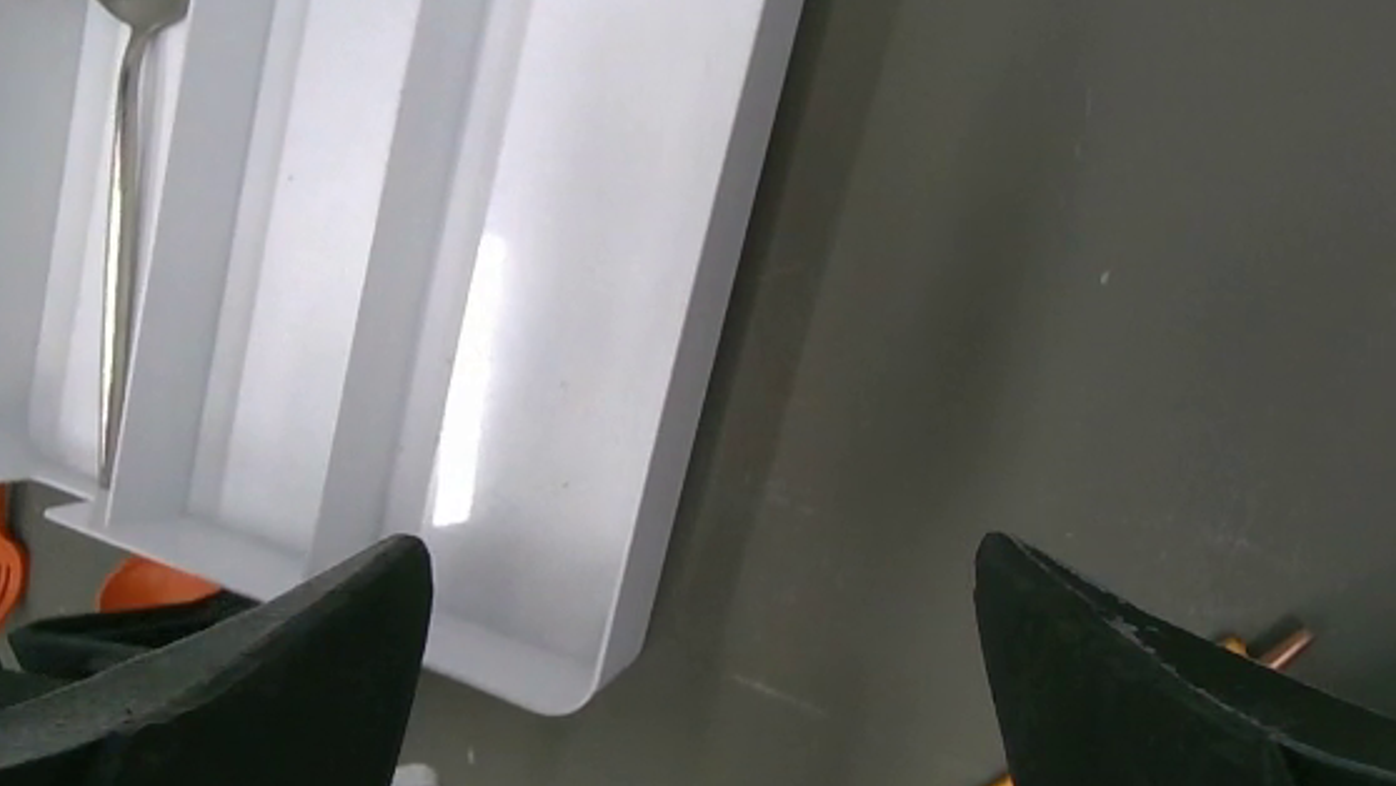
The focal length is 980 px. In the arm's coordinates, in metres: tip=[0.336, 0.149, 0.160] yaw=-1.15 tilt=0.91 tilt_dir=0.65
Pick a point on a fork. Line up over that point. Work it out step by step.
Fork: at (1, 556)
Going straight down, the gripper lands at: (842, 495)
Error right in the image ≈ -0.328 m
Error up in the image ≈ -0.034 m
Image right, in the arm's axes = (cos(yaw), sin(yaw)) = (cos(-1.15), sin(-1.15)) = (0.408, -0.913)
Image up, in the arm's axes = (-sin(yaw), cos(yaw)) = (0.913, 0.408)
Move = error right × image right + error up × image up = -0.328 × (0.408, -0.913) + (-0.034) × (0.913, 0.408) = (-0.165, 0.286) m
Target = tip + move = (0.336, 0.149) + (-0.165, 0.286) = (0.171, 0.435) m
Length of the move = √((-0.165)² + 0.286²) = 0.330 m
Already lined up (within 0.02 m)? 0.330 ≥ 0.02, so no
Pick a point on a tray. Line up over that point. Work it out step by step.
Tray: at (461, 93)
Going straight down, the gripper lands at: (842, 495)
Error right in the image ≈ -0.122 m
Error up in the image ≈ 0.126 m
Image right, in the arm's axes = (cos(yaw), sin(yaw)) = (cos(-1.15), sin(-1.15)) = (0.408, -0.913)
Image up, in the arm's axes = (-sin(yaw), cos(yaw)) = (0.913, 0.408)
Move = error right × image right + error up × image up = -0.122 × (0.408, -0.913) + 0.126 × (0.913, 0.408) = (0.065, 0.163) m
Target = tip + move = (0.336, 0.149) + (0.065, 0.163) = (0.401, 0.312) m
Length of the move = √(0.065² + 0.163²) = 0.175 m
Already lined up (within 0.02 m)? 0.175 ≥ 0.02, so no
